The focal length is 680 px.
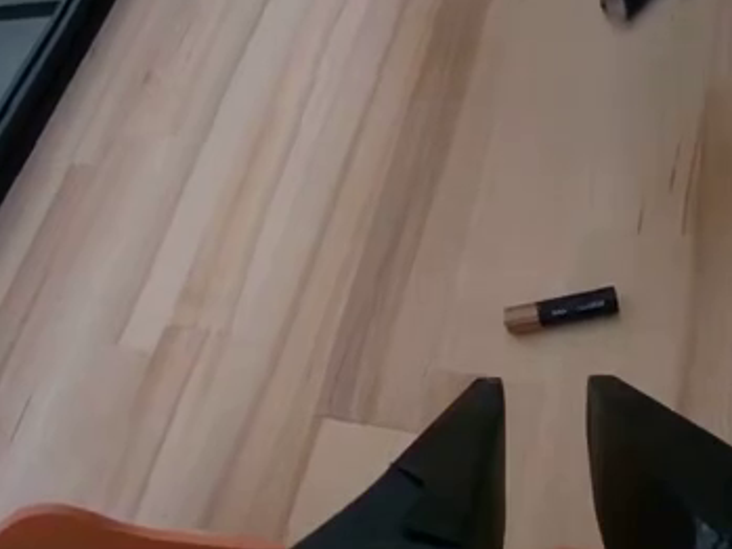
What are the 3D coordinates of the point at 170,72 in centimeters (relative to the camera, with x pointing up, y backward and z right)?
(12.0, -42.9, -11.3)

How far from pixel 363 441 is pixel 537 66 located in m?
0.189

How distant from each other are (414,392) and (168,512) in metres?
0.112

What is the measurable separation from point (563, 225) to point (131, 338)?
0.208 meters

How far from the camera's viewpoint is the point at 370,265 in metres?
0.301

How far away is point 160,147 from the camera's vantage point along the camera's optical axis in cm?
39.9

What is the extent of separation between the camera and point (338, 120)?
0.352 meters

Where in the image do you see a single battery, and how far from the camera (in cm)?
[558, 306], 24.6 cm

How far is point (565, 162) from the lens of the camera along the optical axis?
0.283m

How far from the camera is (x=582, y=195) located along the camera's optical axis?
272 millimetres

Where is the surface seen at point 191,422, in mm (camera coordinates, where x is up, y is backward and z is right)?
(-63, -302, -72)

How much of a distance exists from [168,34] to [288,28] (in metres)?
0.090

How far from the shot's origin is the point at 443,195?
0.302 meters

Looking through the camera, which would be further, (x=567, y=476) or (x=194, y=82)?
(x=194, y=82)

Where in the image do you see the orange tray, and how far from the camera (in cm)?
(116, 539), 22.1 cm

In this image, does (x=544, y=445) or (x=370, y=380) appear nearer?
(x=544, y=445)

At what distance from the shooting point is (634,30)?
0.301 meters

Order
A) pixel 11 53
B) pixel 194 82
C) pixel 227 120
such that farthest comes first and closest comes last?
pixel 11 53 → pixel 194 82 → pixel 227 120

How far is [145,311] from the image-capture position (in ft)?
1.130
